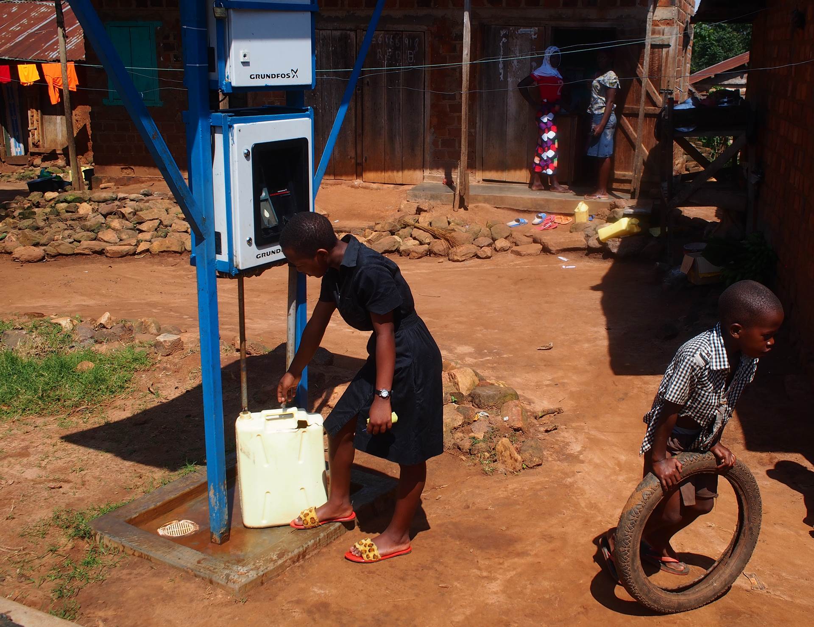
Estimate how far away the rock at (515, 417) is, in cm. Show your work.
Opposite edges: (516, 399), (516, 430)
Physical size ≈ 19.4 cm
Apparent size = 430 − 399 = 31 px
Focal length ≈ 800 px
Distance from the camera = focal length × physical size / apparent size = 800 × 19.4 / 31 = 500.6 cm
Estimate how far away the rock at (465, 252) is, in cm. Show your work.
Opposite edges: (447, 255), (479, 248)
Physical size ≈ 39.7 cm
Apparent size = √((479 − 447)² + (255 − 248)²) = 33 px
Distance from the camera = focal length × physical size / apparent size = 800 × 39.7 / 33 = 962.4 cm
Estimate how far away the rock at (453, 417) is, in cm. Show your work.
Opposite edges: (449, 403), (449, 431)
Physical size ≈ 17.4 cm
Apparent size = 431 − 403 = 28 px
Distance from the camera = focal length × physical size / apparent size = 800 × 17.4 / 28 = 497.1 cm
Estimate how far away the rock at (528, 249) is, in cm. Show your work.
Opposite edges: (511, 250), (542, 249)
Physical size ≈ 38.5 cm
Apparent size = √((542 − 511)² + (250 − 249)²) = 31 px
Distance from the camera = focal length × physical size / apparent size = 800 × 38.5 / 31 = 993.5 cm
